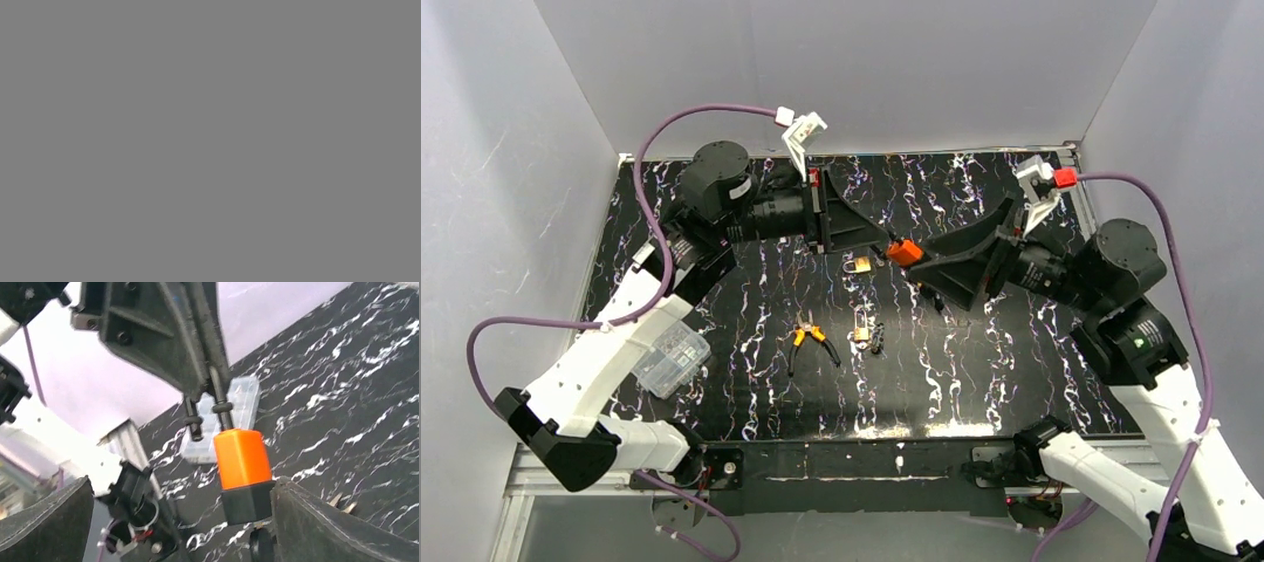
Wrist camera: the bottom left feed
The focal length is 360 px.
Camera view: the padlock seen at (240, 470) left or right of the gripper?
Right
